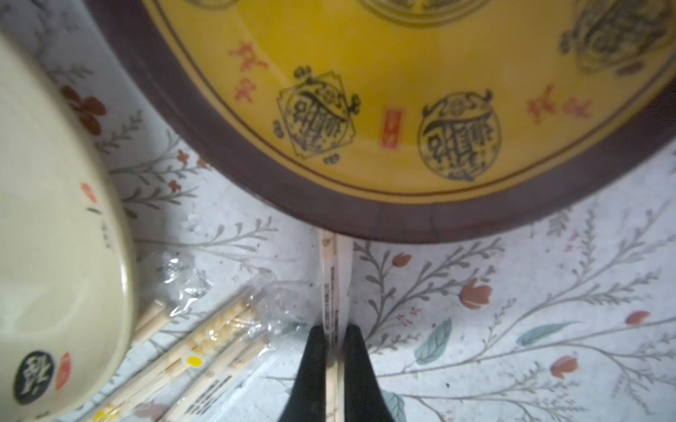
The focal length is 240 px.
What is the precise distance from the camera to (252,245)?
0.277ft

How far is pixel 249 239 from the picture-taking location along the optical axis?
0.084 meters

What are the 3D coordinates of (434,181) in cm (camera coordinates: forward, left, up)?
(6.6, -2.8, 0.6)

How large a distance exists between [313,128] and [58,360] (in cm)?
12.8

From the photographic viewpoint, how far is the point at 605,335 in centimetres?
9.6

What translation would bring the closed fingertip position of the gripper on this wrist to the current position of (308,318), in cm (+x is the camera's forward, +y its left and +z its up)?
(-0.1, 1.1, 0.9)

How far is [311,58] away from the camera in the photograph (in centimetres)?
6.2

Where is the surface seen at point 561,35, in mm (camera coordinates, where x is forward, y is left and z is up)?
(60, -58, 41)

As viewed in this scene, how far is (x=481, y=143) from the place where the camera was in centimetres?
6.6

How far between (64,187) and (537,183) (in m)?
0.138

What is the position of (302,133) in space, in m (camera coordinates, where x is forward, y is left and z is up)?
(0.064, 0.009, 0.019)

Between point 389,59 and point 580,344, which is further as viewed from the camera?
point 580,344

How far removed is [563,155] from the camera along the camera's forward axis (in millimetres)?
61

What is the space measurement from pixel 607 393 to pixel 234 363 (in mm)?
166

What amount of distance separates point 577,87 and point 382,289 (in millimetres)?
79

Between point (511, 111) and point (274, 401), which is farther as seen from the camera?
point (274, 401)

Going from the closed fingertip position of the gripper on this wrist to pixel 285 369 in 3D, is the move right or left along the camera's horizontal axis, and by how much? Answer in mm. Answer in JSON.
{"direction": "left", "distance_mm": 23}

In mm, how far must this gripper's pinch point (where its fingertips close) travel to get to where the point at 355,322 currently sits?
11

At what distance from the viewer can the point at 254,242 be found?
84 millimetres

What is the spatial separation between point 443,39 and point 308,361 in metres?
0.094

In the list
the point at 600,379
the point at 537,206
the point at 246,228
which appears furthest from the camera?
the point at 600,379

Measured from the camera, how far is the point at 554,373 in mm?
102

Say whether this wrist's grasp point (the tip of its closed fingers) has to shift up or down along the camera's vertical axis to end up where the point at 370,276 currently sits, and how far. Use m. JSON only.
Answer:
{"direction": "up", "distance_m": 0.026}

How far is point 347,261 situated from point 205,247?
5.1 centimetres

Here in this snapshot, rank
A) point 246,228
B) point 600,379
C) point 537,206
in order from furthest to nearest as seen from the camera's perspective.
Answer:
point 600,379 → point 246,228 → point 537,206

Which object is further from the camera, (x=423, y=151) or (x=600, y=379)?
(x=600, y=379)

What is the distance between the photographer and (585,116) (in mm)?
61
